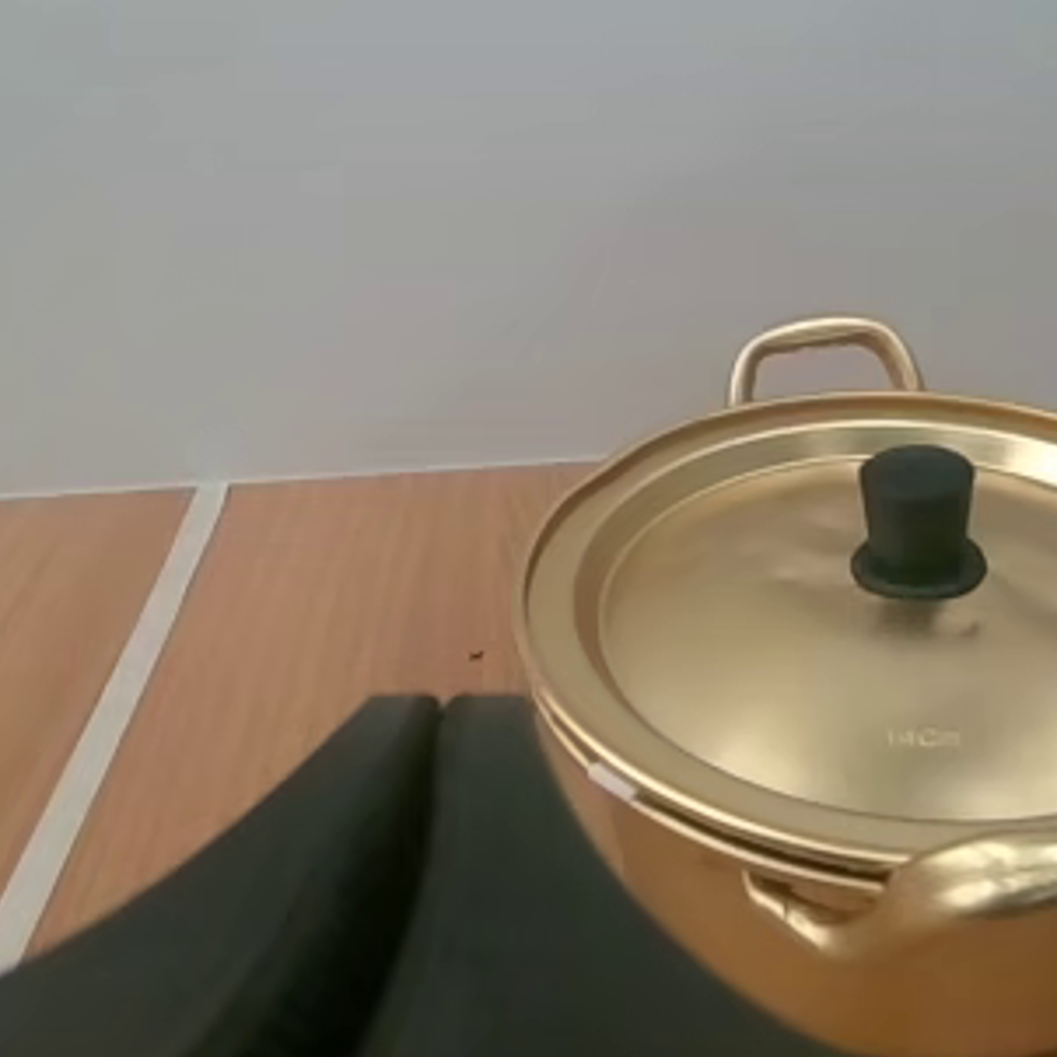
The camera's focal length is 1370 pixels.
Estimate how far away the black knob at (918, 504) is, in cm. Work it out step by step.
Actual size ~ 3.1 cm
Endpoints: (918, 446), (918, 596)
Size in the image = 596 - 446 = 150 px
Distance = focal length * actual size / size in the image = 1370 * 3.1 / 150 = 28.3 cm
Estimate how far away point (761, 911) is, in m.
0.239
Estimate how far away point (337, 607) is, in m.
0.428
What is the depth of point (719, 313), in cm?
48.2
